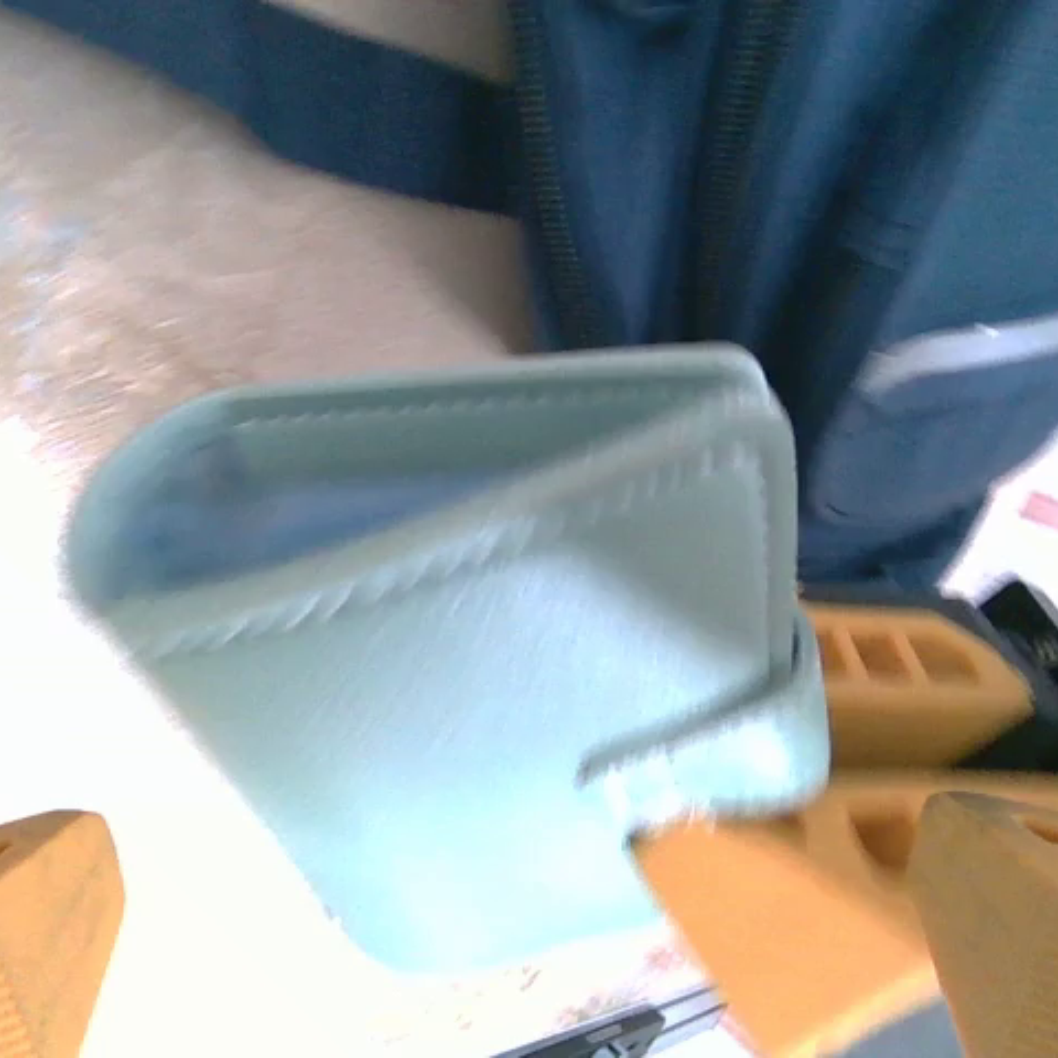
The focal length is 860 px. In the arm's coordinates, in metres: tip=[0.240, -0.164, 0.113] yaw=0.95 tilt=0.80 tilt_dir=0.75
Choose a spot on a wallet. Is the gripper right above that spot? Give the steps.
Wallet: at (463, 662)
Spot straight below the gripper: (481, 816)
Offset right in the picture ≈ -0.004 m
Offset up in the picture ≈ 0.026 m
Picture right, in the arm's axes = (cos(yaw), sin(yaw)) = (cos(0.95), sin(0.95)) = (0.582, 0.813)
Picture up, in the arm's axes = (-sin(yaw), cos(yaw)) = (-0.813, 0.582)
Move = offset right · picture right + offset up · picture up = -0.004 · (0.582, 0.813) + 0.026 · (-0.813, 0.582) = (-0.023, 0.012) m
Target = tip + move = (0.240, -0.164) + (-0.023, 0.012) = (0.217, -0.152) m
Distance to move = √((-0.023)² + 0.012²) = 0.026 m
Lined up (within 0.02 m)? 0.026 ≥ 0.02, so no
